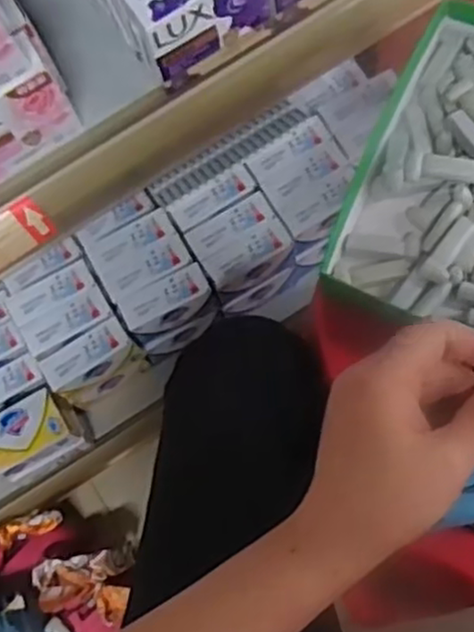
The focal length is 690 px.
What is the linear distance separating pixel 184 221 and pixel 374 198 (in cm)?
32.0

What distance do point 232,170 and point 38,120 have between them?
313 mm

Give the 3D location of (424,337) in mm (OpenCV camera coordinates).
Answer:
(84, 10, 306)

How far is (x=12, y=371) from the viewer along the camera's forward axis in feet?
2.714

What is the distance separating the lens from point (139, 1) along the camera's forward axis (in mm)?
486

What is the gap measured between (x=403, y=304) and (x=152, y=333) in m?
0.363

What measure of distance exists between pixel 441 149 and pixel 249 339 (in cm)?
19.4

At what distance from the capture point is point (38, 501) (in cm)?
84.8

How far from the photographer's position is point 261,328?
536mm

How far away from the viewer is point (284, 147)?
2.597ft

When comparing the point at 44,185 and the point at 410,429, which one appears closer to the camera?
the point at 410,429

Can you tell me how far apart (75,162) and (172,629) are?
35.5cm

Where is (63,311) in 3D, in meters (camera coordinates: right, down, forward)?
(-0.184, -0.001, 0.772)

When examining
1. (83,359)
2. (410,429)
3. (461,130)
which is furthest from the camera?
(83,359)

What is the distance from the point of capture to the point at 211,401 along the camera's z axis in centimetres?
52.1

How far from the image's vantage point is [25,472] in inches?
31.58

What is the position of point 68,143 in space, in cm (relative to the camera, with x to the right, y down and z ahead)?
(-11.7, -11.9, 52.8)

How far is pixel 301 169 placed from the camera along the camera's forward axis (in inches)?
30.61

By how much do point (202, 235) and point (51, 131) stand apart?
0.269 m

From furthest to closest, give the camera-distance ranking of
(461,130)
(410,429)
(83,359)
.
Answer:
1. (83,359)
2. (461,130)
3. (410,429)

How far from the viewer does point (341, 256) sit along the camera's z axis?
0.487 m

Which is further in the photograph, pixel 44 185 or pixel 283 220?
pixel 283 220

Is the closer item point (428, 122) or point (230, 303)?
point (428, 122)
